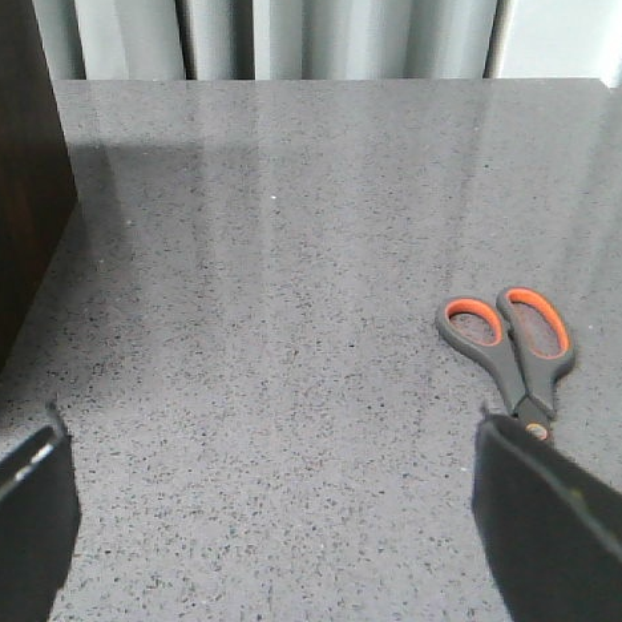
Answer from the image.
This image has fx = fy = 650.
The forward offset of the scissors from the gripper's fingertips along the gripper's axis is 229 mm.
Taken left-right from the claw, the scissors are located 145 mm to the right.
